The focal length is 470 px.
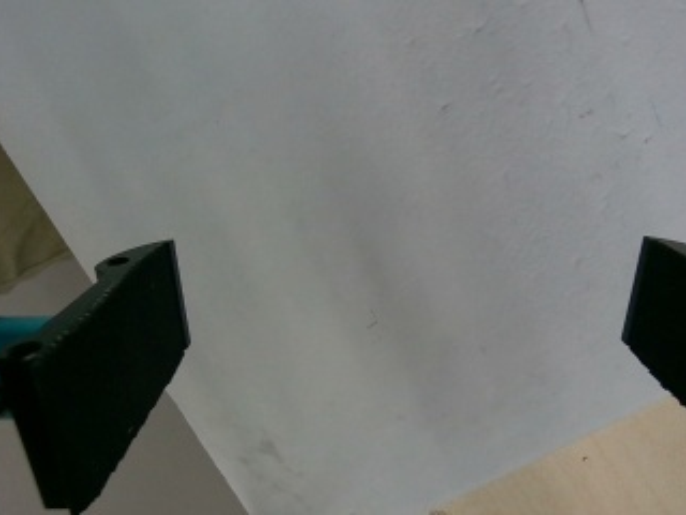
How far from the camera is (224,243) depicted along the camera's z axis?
0.20 meters

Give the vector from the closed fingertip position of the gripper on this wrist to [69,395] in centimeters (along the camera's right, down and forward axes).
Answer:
(-5.0, 1.1, -4.7)

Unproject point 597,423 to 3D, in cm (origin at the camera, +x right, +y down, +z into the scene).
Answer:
(12.1, 7.9, 21.7)

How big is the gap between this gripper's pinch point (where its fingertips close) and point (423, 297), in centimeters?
9.6

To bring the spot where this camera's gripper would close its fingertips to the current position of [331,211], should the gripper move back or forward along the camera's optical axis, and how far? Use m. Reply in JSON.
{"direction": "forward", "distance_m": 0.085}

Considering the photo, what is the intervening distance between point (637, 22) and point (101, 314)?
0.712 feet

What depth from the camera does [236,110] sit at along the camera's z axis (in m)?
0.19

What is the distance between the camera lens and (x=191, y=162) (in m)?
0.19

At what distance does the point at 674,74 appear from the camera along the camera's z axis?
0.19 meters

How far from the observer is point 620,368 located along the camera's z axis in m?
0.21

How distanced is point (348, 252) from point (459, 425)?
0.10 meters

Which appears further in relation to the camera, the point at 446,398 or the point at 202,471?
the point at 202,471

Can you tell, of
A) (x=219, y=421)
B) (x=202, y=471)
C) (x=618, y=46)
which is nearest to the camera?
(x=618, y=46)

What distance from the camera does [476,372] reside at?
0.21 meters

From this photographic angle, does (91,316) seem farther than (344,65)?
No

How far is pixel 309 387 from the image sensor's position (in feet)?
0.70

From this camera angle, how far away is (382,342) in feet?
0.68

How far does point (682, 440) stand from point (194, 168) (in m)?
0.27

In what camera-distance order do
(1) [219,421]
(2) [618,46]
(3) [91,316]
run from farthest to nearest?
(1) [219,421]
(2) [618,46]
(3) [91,316]

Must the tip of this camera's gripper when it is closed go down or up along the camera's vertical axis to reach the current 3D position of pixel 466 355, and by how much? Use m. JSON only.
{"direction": "down", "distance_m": 0.036}

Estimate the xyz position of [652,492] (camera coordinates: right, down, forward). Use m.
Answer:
(0.164, 0.124, 0.239)

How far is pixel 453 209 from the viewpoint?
19.7 cm

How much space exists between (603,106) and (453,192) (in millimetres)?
71

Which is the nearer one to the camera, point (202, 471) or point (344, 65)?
point (344, 65)

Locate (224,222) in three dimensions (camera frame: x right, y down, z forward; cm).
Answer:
(-5.0, -1.5, 19.8)

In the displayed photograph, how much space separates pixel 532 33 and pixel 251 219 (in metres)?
0.14

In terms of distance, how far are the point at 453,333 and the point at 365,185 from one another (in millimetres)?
77
